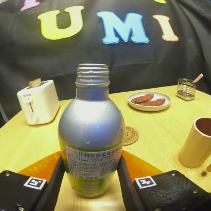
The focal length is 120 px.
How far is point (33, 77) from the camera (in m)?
0.676
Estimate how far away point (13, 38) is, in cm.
56.7
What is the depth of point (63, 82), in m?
0.704
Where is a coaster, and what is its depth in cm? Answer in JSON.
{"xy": [130, 135], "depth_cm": 30.6}
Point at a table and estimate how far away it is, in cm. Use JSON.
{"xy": [168, 139], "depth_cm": 25.8}
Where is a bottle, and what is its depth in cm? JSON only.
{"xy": [91, 128], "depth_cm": 8.5}
